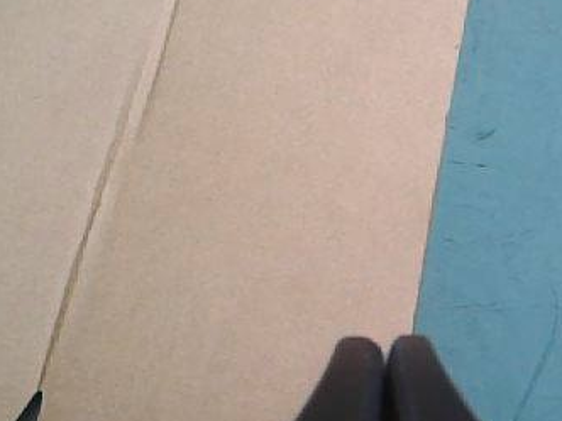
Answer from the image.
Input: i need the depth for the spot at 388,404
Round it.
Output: Estimated at 4 in.
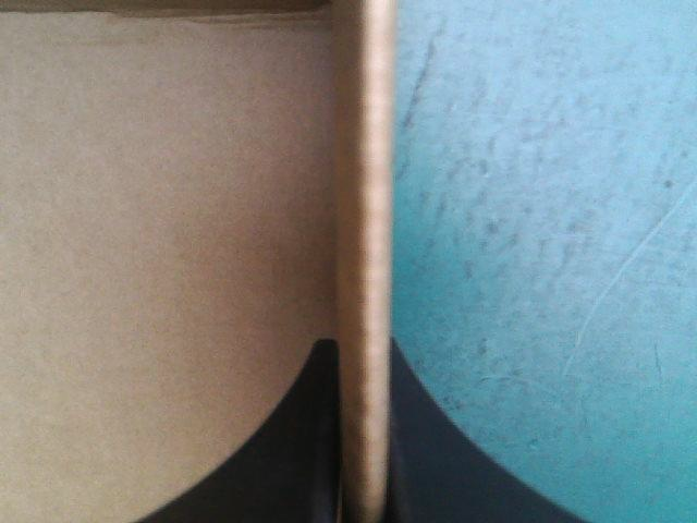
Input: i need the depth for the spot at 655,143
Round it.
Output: Estimated at 6 in.
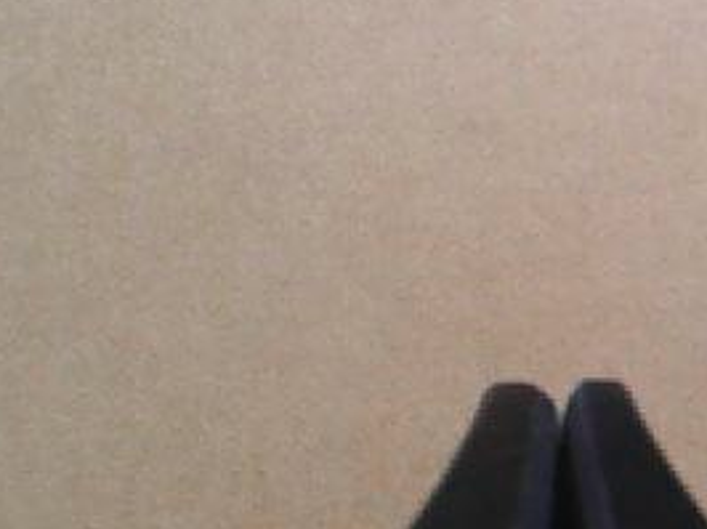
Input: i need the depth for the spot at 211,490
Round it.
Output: Estimated at 14 in.
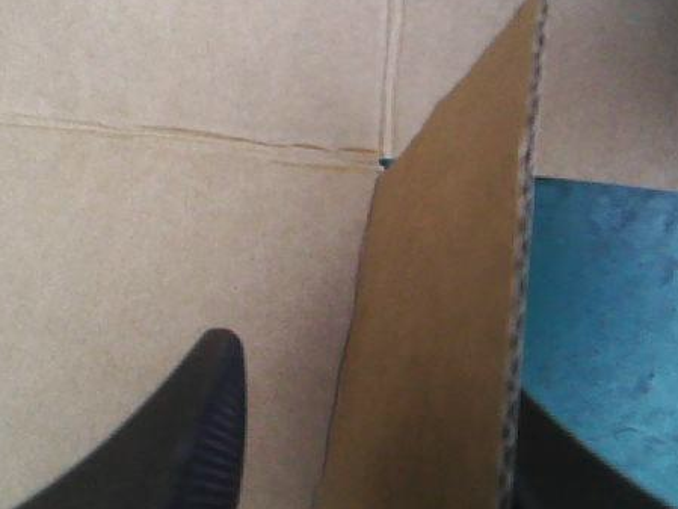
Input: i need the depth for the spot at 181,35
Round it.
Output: Estimated at 7 in.
